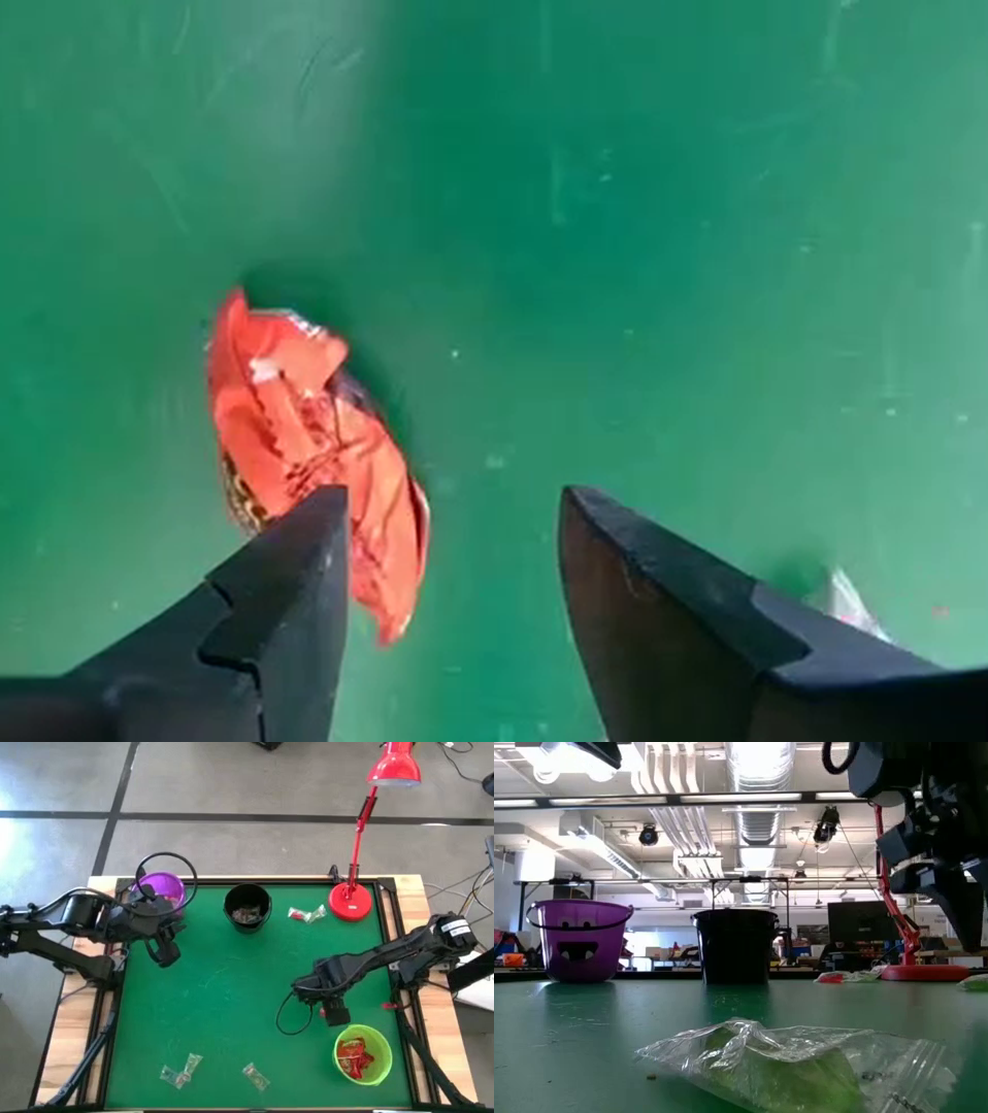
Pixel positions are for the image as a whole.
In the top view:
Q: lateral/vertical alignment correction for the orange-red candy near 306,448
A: 0.028 metres left, then 0.002 metres up
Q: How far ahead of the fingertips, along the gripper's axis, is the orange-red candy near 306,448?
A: about 0.024 metres
